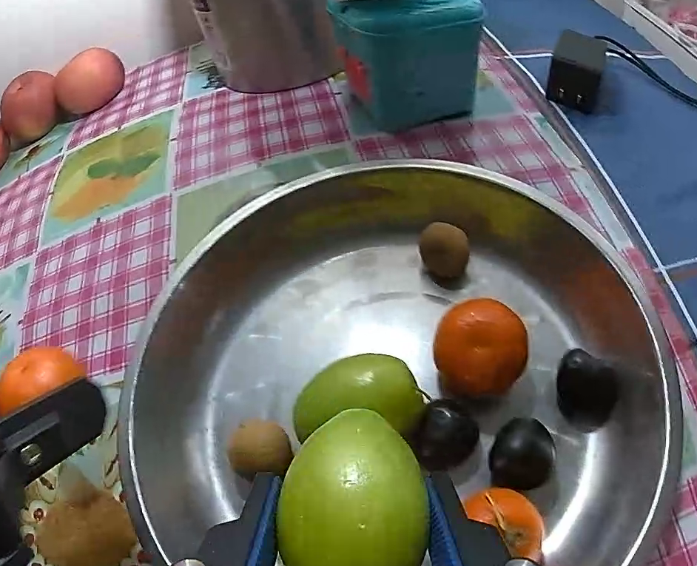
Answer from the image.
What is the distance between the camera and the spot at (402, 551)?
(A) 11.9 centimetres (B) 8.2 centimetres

B

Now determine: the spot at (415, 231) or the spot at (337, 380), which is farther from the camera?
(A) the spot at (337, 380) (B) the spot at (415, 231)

B

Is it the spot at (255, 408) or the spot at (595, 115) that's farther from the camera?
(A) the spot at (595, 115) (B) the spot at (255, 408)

A

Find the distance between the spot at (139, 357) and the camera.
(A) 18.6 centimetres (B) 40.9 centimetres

A

